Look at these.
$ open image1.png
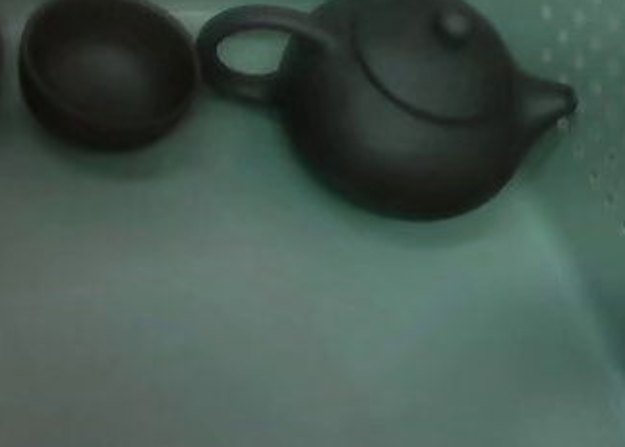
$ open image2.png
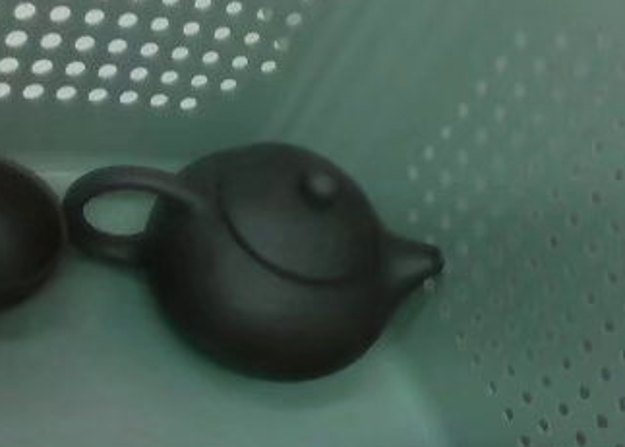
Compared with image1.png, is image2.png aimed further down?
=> no
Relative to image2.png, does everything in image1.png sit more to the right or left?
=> right
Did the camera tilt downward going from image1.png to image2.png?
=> no
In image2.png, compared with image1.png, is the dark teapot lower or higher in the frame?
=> lower
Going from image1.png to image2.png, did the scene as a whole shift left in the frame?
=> yes
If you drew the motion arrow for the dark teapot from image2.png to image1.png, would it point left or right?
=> right
